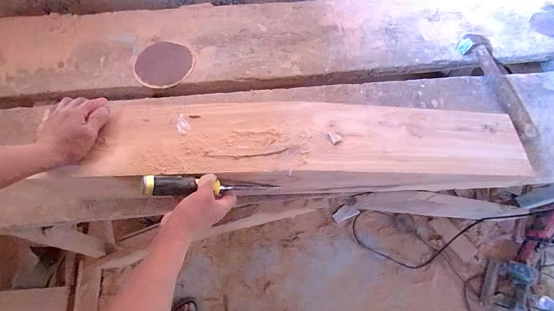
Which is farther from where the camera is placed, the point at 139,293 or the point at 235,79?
the point at 235,79

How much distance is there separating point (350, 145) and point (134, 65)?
25.95 inches

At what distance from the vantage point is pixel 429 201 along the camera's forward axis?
2.080 ft

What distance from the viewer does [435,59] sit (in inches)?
30.41

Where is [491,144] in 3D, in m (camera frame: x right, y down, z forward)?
(0.443, -0.023, 0.561)

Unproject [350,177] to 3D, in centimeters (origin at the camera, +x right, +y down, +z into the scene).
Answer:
(14.0, 4.3, 51.9)

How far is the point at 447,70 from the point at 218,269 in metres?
1.109

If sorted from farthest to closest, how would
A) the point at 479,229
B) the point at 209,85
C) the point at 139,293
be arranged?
the point at 479,229 → the point at 209,85 → the point at 139,293

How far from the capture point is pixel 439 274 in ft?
3.687

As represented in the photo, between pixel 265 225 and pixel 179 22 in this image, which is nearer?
pixel 179 22

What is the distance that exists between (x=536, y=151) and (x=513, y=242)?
2.531 ft

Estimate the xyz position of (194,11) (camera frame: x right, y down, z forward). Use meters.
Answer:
(-0.269, -0.470, 0.882)

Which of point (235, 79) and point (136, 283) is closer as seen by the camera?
point (136, 283)

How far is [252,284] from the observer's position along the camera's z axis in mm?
1148

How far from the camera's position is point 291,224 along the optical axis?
48.07 inches

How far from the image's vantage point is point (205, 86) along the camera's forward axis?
2.452 ft

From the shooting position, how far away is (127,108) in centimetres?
54.5

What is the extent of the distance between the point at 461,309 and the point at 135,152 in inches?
51.93

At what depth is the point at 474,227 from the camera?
46.15 inches

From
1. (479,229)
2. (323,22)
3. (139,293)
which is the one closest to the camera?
(139,293)

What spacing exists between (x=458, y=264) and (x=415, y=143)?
90.3 centimetres

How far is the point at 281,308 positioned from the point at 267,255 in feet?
0.699

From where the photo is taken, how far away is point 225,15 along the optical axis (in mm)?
856
